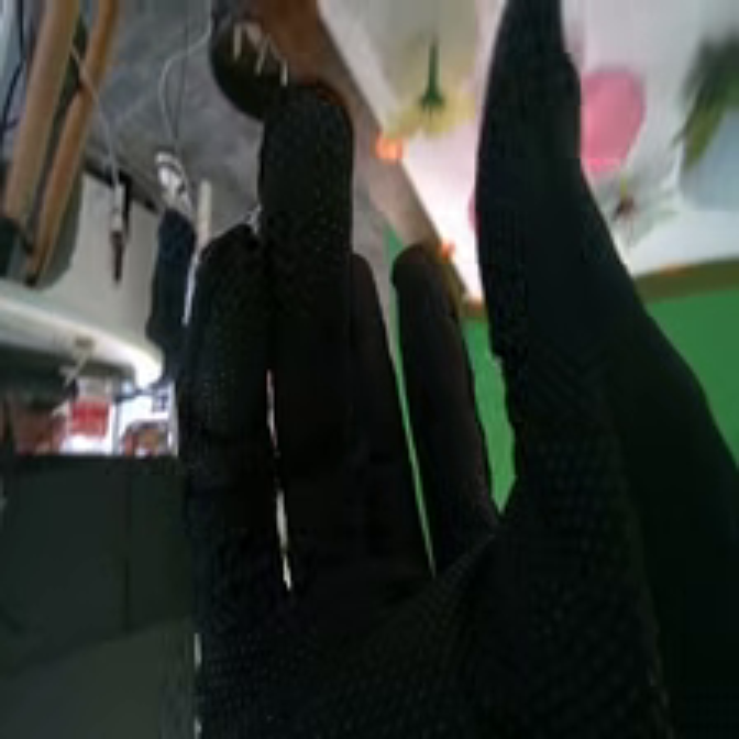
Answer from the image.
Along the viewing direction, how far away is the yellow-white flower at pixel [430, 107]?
around 15.6 centimeters
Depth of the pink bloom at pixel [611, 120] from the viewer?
around 16.9 centimeters
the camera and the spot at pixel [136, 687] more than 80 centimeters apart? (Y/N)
N
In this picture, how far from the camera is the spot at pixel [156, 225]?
around 204.2 centimeters
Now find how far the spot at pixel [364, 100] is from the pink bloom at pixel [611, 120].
around 11.4 centimeters
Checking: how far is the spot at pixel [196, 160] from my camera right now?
around 172.8 centimeters
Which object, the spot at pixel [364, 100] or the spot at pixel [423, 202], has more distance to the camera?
the spot at pixel [423, 202]
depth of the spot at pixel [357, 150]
around 20.6 centimeters
